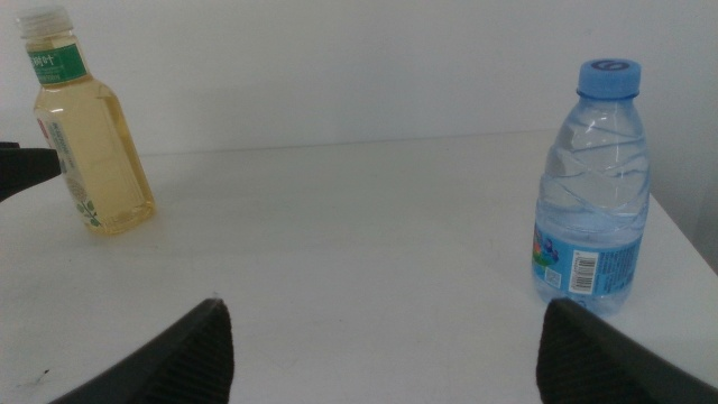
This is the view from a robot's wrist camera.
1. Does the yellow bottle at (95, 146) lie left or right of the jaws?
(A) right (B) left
B
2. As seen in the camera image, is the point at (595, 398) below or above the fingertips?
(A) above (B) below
B
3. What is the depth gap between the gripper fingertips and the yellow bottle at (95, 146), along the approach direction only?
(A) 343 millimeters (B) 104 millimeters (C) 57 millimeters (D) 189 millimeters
A
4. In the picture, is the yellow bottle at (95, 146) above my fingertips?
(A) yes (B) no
A
